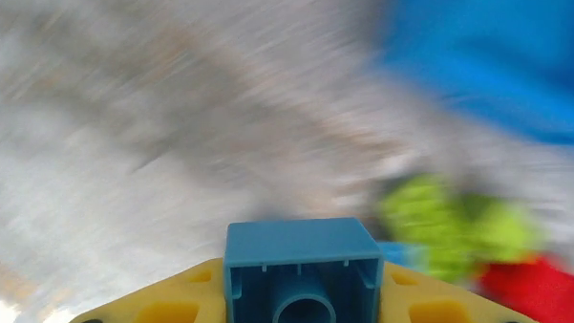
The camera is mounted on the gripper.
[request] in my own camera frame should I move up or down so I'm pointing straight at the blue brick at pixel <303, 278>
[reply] Up from the camera's view.
